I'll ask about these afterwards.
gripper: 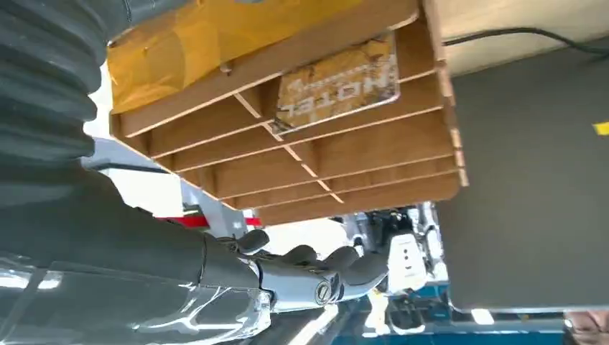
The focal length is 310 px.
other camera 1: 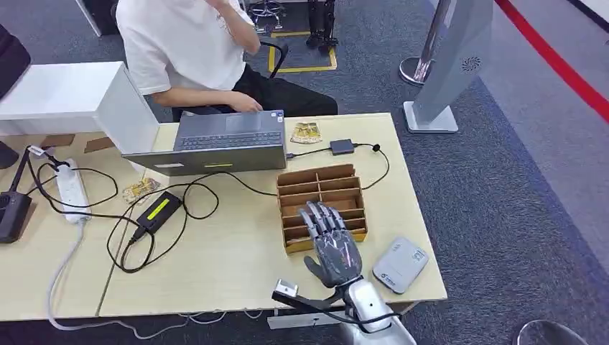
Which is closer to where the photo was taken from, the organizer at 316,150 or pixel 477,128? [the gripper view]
The organizer at 316,150
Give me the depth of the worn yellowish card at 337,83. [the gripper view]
Roughly 5.0 in
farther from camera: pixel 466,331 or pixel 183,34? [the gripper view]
Pixel 466,331
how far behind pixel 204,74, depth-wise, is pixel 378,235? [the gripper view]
Roughly 74.9 in
